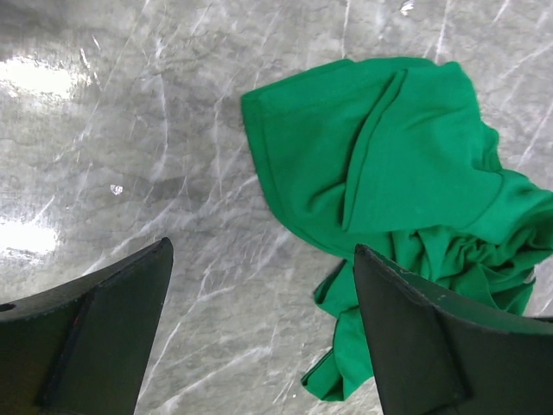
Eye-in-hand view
Determine the axial distance between the fingertips and the green cloth @ (375, 150). Answer in mm. Leave out the unit. 121
The green cloth @ (375, 150) is on the left or the right of the end effector? right
